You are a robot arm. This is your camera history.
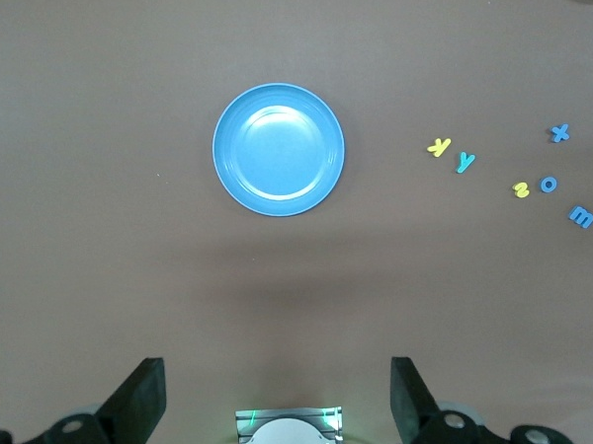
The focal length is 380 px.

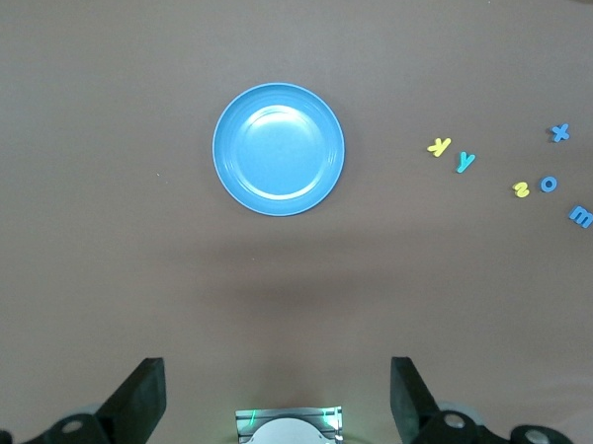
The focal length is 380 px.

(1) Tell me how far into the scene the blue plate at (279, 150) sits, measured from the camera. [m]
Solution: Roughly 0.590 m.
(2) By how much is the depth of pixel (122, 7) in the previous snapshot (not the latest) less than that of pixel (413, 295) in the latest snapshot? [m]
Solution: 0.091 m.
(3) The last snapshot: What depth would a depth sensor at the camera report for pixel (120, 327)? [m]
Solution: Roughly 0.665 m.
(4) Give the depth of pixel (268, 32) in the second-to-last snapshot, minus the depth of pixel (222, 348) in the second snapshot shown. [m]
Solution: -0.111 m.
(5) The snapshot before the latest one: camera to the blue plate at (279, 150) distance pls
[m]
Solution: Roughly 0.590 m.
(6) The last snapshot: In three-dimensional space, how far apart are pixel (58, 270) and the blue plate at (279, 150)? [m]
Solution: Roughly 0.422 m.
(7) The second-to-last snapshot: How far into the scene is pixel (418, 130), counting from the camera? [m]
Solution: Roughly 0.588 m.
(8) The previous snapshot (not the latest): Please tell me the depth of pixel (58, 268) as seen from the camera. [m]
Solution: Roughly 0.643 m.
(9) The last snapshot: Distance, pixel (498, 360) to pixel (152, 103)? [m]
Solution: Roughly 0.727 m.
